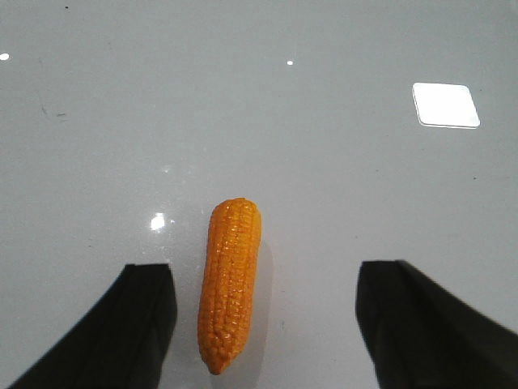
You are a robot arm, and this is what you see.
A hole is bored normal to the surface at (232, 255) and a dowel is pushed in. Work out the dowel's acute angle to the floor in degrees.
82°
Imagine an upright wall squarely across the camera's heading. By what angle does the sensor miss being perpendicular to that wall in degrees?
35°
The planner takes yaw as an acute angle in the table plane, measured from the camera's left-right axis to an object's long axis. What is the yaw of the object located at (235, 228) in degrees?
87°
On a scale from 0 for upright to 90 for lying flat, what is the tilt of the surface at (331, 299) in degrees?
90°
